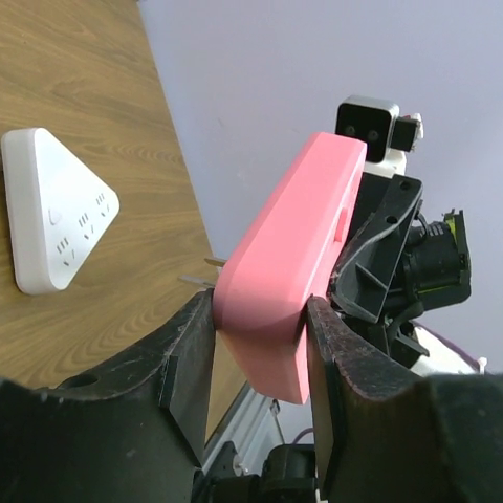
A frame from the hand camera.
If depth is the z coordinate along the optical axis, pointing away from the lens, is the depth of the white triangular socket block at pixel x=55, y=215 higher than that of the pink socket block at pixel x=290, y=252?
Yes.
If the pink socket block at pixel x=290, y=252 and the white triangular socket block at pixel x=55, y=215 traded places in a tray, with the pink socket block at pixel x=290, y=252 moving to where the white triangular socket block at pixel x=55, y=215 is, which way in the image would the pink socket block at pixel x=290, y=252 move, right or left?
Left.
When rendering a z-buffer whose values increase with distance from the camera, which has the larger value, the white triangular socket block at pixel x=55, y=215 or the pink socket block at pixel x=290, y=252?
The white triangular socket block.
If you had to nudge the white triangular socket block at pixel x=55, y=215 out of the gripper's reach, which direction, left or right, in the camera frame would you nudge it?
Left.
